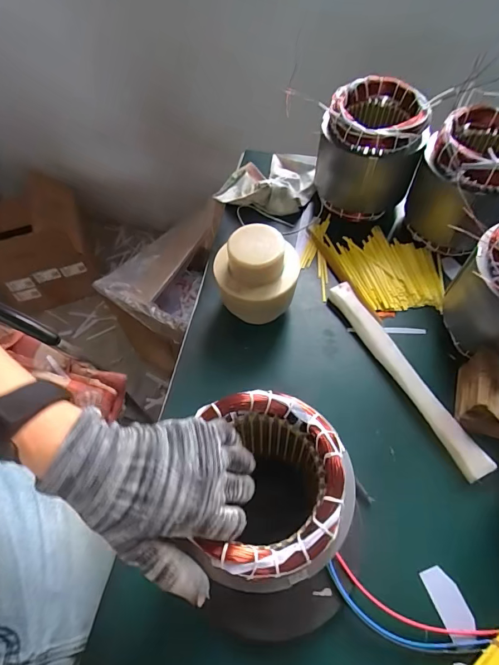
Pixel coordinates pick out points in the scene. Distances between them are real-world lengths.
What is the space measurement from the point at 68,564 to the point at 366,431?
36.7cm

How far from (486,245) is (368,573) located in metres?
0.39

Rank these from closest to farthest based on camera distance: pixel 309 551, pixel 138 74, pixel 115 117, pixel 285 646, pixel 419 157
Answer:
1. pixel 309 551
2. pixel 285 646
3. pixel 419 157
4. pixel 138 74
5. pixel 115 117

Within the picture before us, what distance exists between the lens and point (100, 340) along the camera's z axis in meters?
1.44

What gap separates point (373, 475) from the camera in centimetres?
46.7

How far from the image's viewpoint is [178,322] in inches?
37.14

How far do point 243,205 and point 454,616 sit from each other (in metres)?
0.62

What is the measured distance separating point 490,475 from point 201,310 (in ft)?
1.41

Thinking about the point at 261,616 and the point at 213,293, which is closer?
the point at 261,616

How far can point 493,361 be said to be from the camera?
1.547 feet

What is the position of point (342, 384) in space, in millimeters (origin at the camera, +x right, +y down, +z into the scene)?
(124, 69, 528)

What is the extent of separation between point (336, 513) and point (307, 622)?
7.12 inches

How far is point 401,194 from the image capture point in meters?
0.64

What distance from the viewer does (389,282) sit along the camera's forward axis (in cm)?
60.2

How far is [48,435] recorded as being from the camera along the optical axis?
25.6cm

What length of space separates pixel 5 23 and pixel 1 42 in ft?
0.24

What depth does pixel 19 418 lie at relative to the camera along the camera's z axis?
0.25 metres

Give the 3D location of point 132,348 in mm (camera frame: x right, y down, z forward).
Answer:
(-427, 60, 1438)

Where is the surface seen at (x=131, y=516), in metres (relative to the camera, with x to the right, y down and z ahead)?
(-0.076, 0.118, 0.255)

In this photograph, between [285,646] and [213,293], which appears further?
[213,293]

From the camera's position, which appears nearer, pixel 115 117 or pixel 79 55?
pixel 79 55

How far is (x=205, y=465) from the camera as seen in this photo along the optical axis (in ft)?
0.92

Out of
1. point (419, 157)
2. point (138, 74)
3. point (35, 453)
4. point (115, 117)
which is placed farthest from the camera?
point (115, 117)
